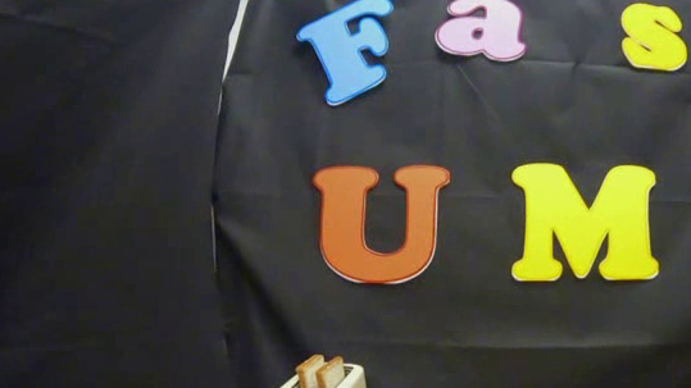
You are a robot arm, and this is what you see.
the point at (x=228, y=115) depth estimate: 105 cm
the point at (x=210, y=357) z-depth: 88 cm
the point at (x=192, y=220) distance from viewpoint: 93 cm
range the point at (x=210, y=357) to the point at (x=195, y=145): 57 cm
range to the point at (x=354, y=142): 97 cm
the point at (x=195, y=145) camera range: 95 cm
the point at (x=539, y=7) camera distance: 88 cm
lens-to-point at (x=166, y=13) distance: 86 cm
